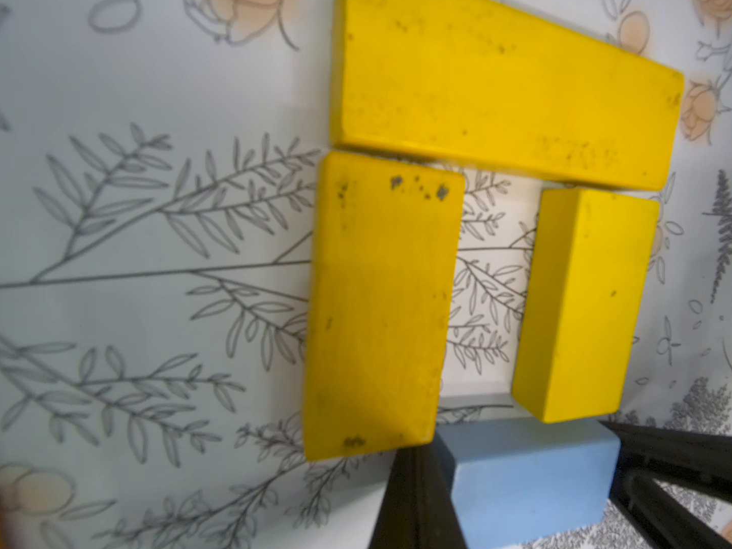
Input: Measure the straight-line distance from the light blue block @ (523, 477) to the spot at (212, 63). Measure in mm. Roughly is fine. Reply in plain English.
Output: A string stretched from the light blue block @ (523, 477) to the spot at (212, 63) would measure 115 millimetres.
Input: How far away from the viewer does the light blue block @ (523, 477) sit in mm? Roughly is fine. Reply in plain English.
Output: The light blue block @ (523, 477) is at a depth of 88 millimetres.
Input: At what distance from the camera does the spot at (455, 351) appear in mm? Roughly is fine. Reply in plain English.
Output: The spot at (455, 351) has a depth from the camera of 95 millimetres.
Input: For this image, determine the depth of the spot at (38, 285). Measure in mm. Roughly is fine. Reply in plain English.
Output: The z-distance from the camera to the spot at (38, 285) is 69 millimetres.
